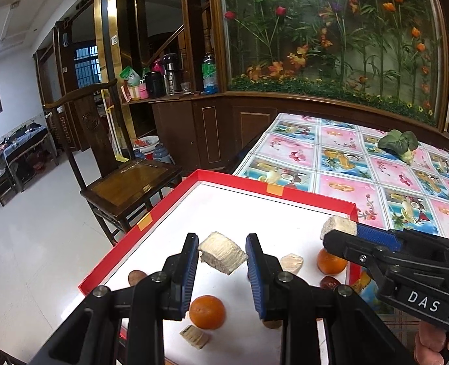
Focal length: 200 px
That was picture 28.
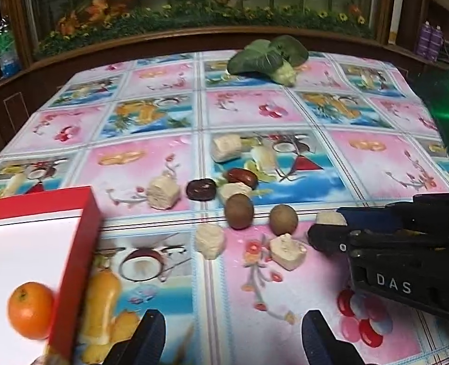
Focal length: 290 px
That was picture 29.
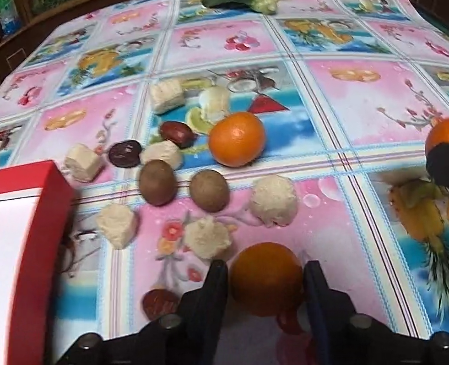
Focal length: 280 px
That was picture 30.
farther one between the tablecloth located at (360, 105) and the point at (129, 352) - The tablecloth located at (360, 105).
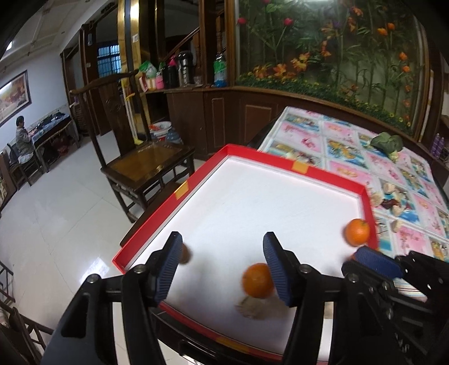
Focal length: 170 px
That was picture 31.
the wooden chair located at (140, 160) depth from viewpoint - 88 centimeters.
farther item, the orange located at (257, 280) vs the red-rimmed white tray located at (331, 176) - The red-rimmed white tray.
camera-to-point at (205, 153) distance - 167 centimeters.
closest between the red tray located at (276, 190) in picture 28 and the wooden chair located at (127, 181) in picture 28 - The red tray.
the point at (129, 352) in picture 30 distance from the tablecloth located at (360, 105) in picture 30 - 23 centimeters.
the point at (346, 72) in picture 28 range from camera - 106 centimeters.
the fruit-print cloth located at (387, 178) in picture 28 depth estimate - 35 centimeters.
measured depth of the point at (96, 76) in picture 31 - 209 centimeters.
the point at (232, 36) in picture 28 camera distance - 124 centimeters.
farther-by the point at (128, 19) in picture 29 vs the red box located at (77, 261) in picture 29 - 100 centimeters.
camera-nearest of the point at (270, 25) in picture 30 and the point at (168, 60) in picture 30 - The point at (168, 60) in picture 30.
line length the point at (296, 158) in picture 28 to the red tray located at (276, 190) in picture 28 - 19 centimeters.
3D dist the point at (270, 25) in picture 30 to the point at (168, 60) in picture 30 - 15 centimeters.
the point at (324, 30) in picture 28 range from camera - 93 centimeters.
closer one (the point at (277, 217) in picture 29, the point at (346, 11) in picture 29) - The point at (277, 217) in picture 29.
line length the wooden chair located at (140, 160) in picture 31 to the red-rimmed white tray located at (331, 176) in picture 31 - 91 centimeters.
